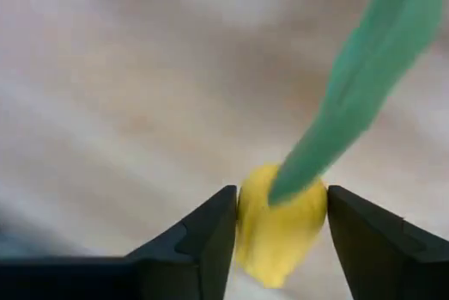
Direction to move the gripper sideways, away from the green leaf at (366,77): left.
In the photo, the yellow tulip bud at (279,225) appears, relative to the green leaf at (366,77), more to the left.
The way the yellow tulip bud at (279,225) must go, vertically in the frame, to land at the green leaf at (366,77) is up.
